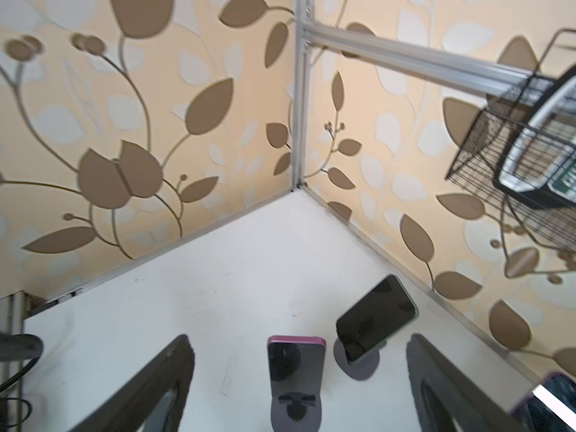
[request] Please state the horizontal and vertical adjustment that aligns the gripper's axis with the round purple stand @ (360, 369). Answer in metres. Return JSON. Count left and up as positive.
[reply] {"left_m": -0.112, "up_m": -0.358}
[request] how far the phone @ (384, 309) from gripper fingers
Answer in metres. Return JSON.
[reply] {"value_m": 0.334}
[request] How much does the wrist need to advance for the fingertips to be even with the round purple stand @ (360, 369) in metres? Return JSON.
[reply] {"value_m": 0.209}
